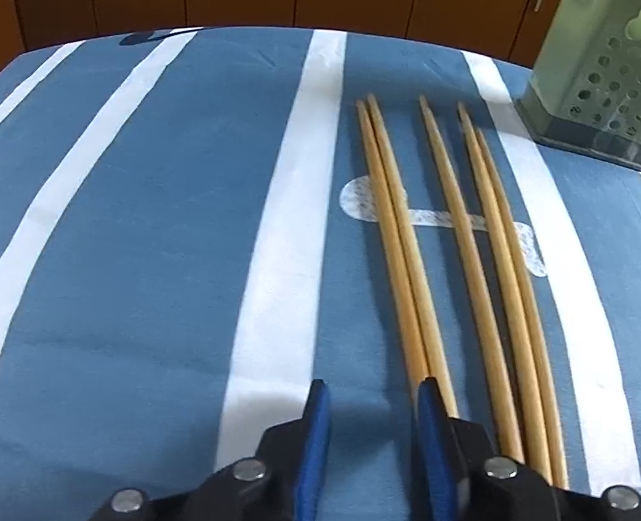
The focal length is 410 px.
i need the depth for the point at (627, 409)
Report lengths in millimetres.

about 130 millimeters

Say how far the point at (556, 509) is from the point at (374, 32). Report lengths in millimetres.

about 1477 millimeters

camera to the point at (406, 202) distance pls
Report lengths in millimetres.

about 192 millimeters

